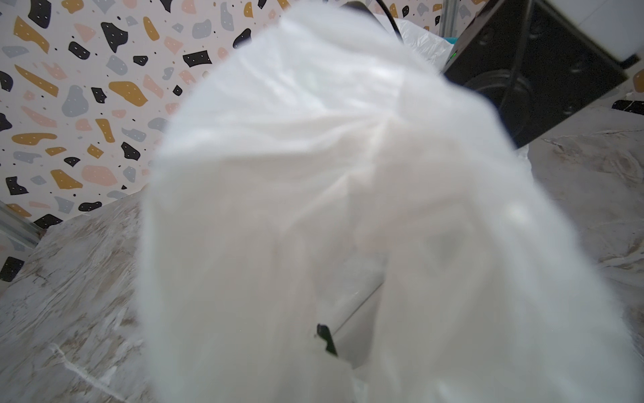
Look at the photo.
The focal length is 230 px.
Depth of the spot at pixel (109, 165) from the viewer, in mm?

Roughly 537 millimeters from the viewpoint.

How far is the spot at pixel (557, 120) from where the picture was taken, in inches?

That's 4.2 inches.

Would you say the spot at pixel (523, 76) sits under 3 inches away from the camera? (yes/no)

no

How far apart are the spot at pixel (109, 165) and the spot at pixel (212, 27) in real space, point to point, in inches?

They're about 15.1 inches apart.

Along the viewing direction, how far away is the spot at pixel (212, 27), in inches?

It's roughly 18.9 inches from the lens.

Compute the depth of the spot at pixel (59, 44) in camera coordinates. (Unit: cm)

Its depth is about 40.9 centimeters.

